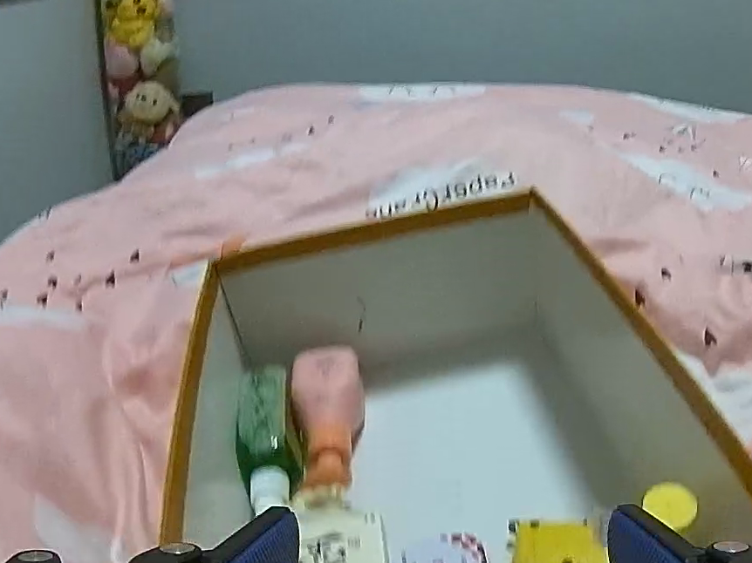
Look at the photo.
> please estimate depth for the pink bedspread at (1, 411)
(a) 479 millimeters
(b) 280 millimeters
(b) 280 millimeters
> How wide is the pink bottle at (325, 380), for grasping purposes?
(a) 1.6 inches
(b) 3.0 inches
(a) 1.6 inches
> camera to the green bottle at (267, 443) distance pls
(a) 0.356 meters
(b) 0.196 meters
(a) 0.356 meters
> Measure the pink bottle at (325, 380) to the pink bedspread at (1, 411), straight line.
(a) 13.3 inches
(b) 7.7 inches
(b) 7.7 inches
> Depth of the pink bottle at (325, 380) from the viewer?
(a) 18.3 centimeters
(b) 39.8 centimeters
(b) 39.8 centimeters
